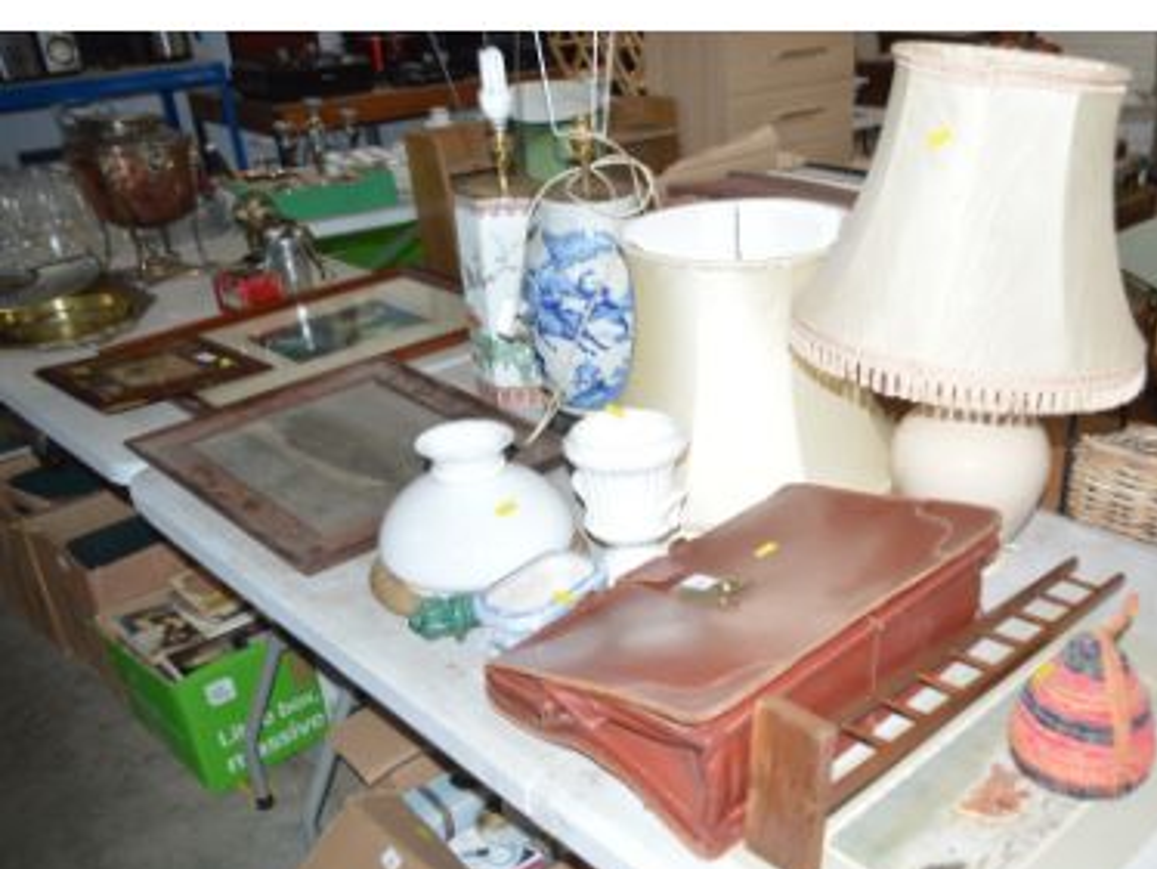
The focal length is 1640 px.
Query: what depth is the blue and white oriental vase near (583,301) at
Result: 2061 mm
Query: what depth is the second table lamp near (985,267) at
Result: 1616 mm
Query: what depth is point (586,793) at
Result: 1621 mm
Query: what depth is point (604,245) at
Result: 2046 mm
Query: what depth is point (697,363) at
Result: 1859 mm
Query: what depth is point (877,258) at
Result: 1670 mm
